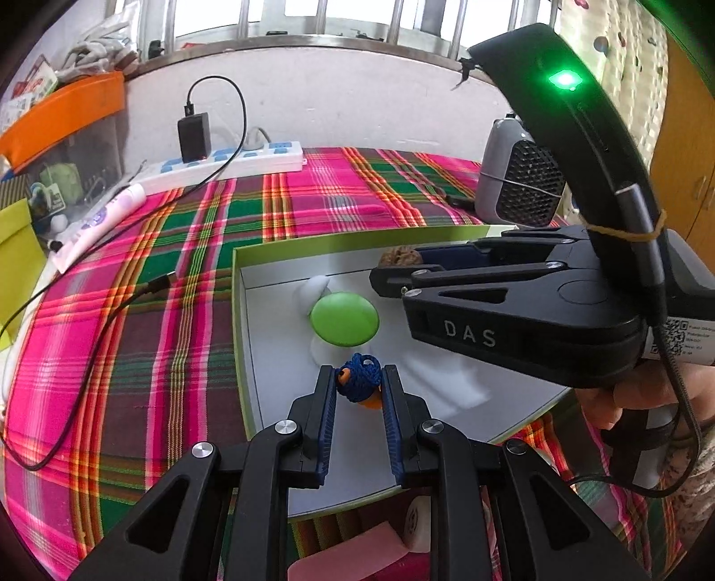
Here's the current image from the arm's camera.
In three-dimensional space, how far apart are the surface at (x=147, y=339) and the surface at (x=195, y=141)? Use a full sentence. The vector from the surface at (x=147, y=339) to the surface at (x=195, y=141) has a length of 28.0 centimeters.
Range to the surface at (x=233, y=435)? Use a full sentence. The camera depth at the surface at (x=233, y=435) is 11.3 centimeters.
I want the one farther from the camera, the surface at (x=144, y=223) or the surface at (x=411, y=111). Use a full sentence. Given the surface at (x=144, y=223) and the surface at (x=411, y=111), the farther one from the lens is the surface at (x=411, y=111).
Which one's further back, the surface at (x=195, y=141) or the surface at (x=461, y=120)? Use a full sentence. From the camera's viewpoint, the farther of the surface at (x=195, y=141) and the surface at (x=461, y=120) is the surface at (x=461, y=120).
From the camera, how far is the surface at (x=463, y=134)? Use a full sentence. Looking through the camera, the surface at (x=463, y=134) is about 50.0 centimeters away.
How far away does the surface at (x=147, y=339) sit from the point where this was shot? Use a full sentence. Looking through the camera, the surface at (x=147, y=339) is about 13.9 centimeters away.
